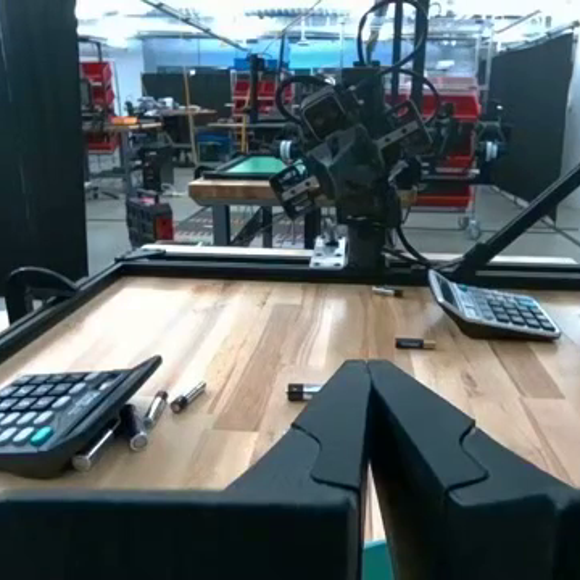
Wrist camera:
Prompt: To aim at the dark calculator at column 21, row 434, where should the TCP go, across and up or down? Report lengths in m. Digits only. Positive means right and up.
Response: (-0.224, -0.161)

